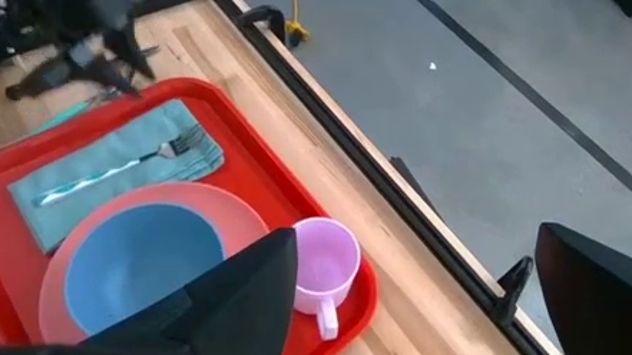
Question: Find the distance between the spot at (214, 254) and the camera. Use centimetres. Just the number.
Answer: 52.1

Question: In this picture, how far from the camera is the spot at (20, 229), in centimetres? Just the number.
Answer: 58.2

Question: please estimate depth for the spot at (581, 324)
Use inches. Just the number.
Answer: 3.2

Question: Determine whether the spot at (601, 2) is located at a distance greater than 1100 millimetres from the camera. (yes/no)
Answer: yes

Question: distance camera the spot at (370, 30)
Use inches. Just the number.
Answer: 83.1

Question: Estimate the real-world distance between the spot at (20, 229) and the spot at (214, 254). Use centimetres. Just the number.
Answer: 24.0

